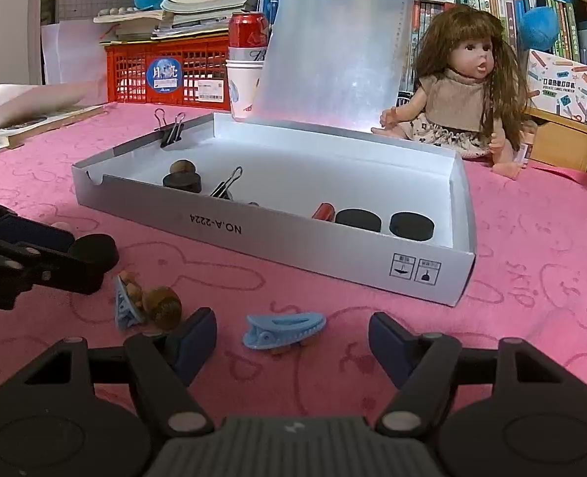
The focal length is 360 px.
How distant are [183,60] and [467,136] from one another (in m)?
0.542

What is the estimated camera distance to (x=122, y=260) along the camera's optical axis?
21.4 centimetres

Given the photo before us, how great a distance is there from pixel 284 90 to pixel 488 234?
39.8cm

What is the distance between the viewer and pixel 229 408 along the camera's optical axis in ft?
0.436

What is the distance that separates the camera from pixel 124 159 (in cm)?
31.5

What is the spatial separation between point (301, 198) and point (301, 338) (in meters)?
0.162

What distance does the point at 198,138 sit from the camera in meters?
0.420

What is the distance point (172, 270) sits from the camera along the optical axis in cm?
20.9

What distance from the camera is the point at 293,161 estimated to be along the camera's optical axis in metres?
0.377

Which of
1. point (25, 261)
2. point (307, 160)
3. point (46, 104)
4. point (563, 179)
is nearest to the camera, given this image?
point (25, 261)

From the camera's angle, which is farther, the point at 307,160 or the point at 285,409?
the point at 307,160

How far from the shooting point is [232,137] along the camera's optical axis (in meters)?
0.437

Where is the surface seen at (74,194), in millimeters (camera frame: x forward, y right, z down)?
(293, -201, -39)

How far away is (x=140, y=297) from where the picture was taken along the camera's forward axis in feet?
0.542

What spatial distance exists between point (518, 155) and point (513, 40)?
20.9cm

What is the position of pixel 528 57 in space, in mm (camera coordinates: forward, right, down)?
(438, 370, -281)

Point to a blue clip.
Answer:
(282, 331)

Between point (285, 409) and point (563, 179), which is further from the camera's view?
point (563, 179)
